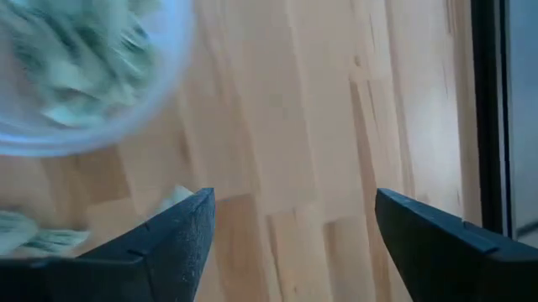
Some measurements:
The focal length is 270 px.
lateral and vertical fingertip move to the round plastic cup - Left 16 centimeters; up 1 centimeter
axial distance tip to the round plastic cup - 6 centimeters
